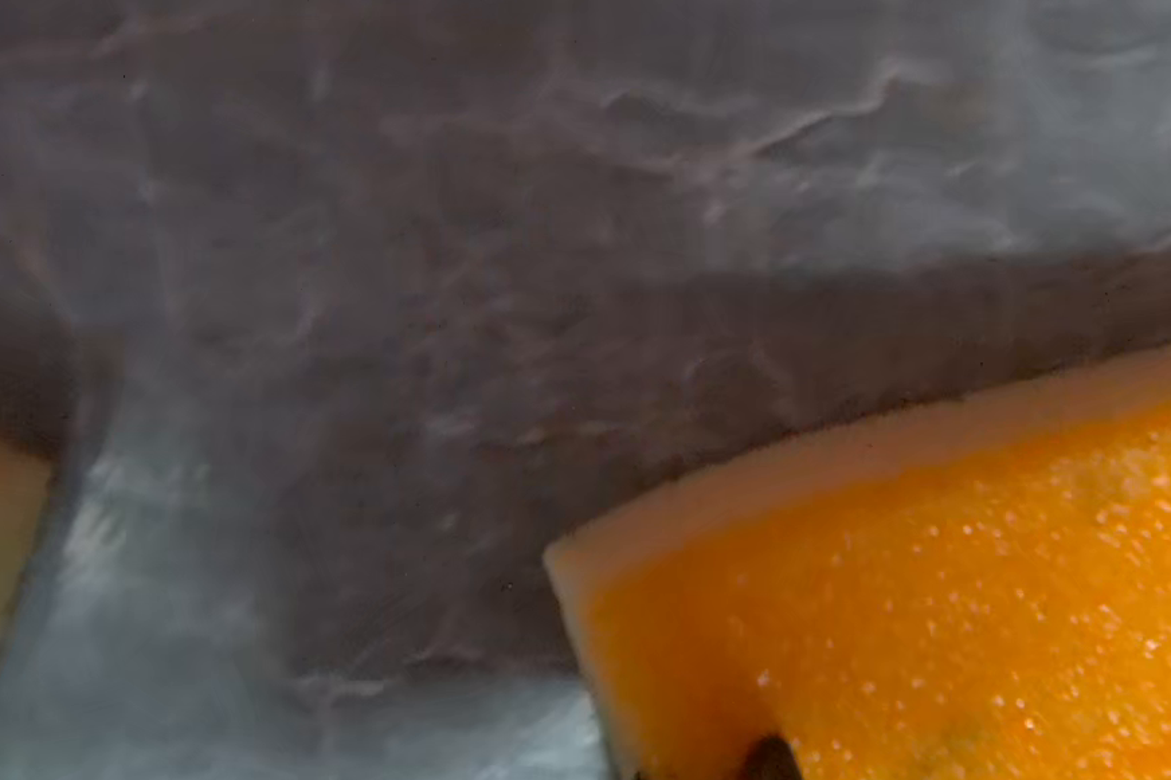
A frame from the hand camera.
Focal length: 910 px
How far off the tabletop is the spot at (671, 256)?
approx. 0 mm

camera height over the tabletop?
approx. 99 mm

